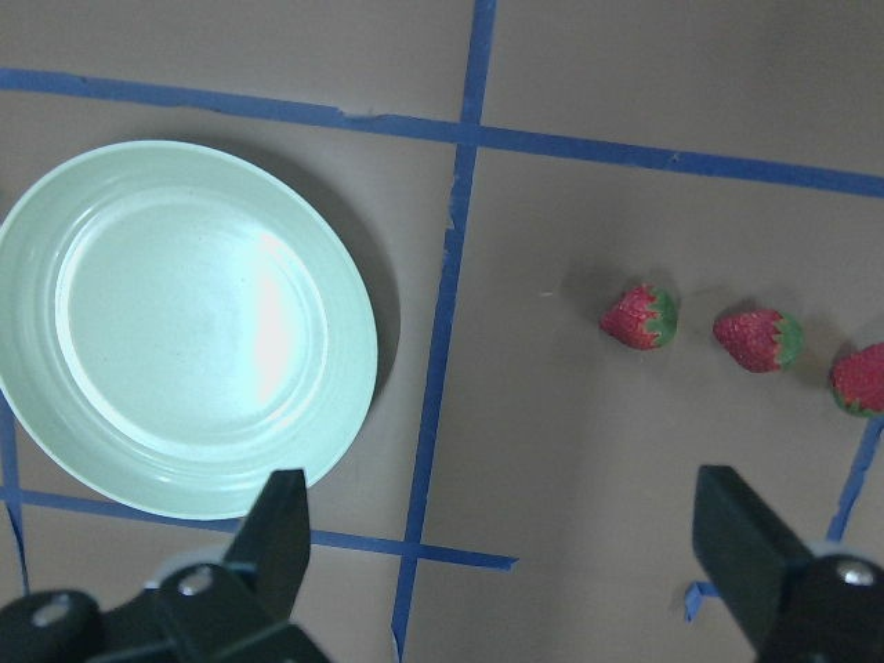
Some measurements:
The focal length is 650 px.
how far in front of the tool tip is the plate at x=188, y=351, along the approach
182mm
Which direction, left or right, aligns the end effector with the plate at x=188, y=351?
left
